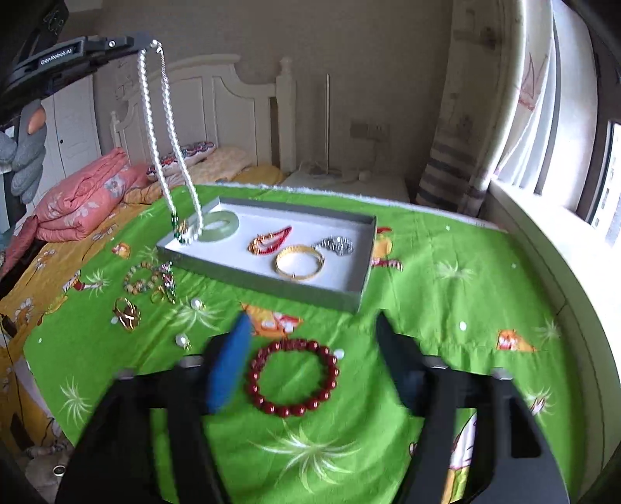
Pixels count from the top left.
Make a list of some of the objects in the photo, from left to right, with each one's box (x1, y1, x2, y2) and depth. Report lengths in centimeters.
gold ring: [113, 298, 140, 332], 21.3 cm
colorful bead bracelet: [123, 261, 159, 295], 25.9 cm
gold ring: [151, 285, 166, 303], 26.1 cm
gray tray: [157, 197, 376, 313], 27.9 cm
green jade bangle: [198, 211, 239, 242], 36.6 cm
red bracelet: [248, 226, 292, 255], 33.5 cm
gold bangle: [274, 245, 325, 281], 32.3 cm

